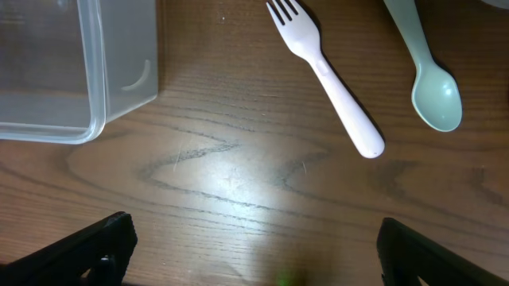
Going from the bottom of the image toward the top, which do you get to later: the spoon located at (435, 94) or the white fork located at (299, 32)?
the white fork
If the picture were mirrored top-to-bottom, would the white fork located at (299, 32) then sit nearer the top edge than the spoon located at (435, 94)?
no
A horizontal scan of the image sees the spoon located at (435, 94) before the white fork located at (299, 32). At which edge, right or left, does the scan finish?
left
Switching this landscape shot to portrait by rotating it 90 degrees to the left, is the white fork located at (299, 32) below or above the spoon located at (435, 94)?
below
